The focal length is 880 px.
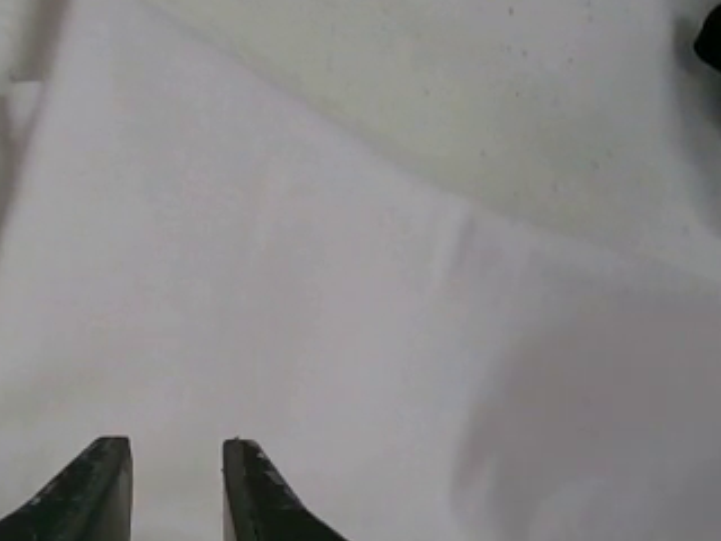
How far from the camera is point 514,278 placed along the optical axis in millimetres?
404

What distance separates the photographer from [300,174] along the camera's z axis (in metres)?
0.317

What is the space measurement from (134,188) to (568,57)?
0.281 metres

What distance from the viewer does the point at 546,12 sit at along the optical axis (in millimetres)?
462

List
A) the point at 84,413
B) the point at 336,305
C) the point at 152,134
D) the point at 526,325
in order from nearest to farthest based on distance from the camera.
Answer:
the point at 84,413
the point at 152,134
the point at 336,305
the point at 526,325

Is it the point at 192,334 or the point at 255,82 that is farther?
the point at 255,82

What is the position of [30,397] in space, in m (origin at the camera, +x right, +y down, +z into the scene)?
(-0.089, 0.034, 0.226)

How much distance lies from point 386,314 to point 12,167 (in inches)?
6.25

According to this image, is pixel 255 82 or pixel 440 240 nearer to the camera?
pixel 255 82

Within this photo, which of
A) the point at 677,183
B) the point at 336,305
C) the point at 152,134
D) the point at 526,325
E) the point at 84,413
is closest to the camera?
the point at 84,413

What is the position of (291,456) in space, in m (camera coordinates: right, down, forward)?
(-0.023, 0.063, 0.296)

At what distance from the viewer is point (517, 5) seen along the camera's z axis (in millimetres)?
442

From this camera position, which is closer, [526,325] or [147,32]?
[147,32]

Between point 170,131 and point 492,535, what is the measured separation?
0.688 ft

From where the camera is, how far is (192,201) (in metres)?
0.278

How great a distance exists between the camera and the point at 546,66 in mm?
456

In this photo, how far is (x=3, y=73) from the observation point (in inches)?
9.22

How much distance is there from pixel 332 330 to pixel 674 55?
0.347 meters

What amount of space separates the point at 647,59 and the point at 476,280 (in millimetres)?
226

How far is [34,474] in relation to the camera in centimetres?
22.3

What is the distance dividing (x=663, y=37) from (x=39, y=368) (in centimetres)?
45.0

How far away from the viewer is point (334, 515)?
30.7 cm

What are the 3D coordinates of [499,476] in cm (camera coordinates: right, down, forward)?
(5.7, 8.6, 37.4)
